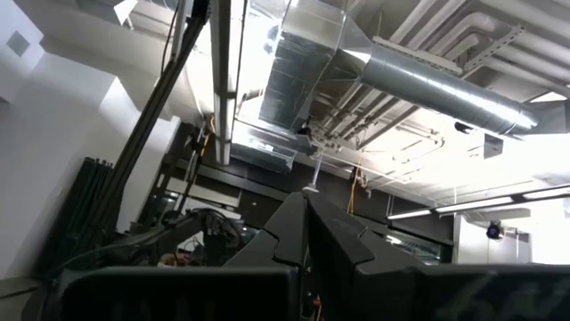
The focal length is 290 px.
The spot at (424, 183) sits 4.4 m from the camera.
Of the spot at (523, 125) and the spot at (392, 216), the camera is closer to the spot at (523, 125).
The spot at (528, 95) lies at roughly 2.4 m from the camera.
